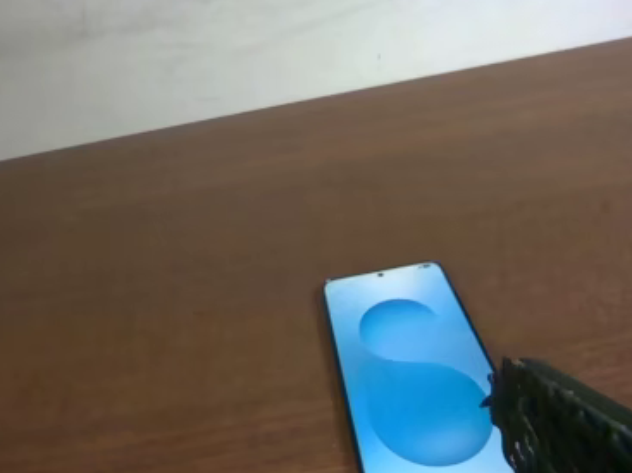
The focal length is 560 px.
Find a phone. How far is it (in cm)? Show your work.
Pixel: (410, 353)
Opposite edges: (346, 402), (489, 372)
Size in the image = √((489 − 346)² + (402 − 372)²) = 146 px
Real size ≈ 7.3 cm
Distance = focal length × real size ÷ size in the image = 560 × 7.3 ÷ 146 = 28.0 cm
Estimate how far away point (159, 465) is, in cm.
27.7
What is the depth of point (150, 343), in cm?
35.1
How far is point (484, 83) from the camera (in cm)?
57.2
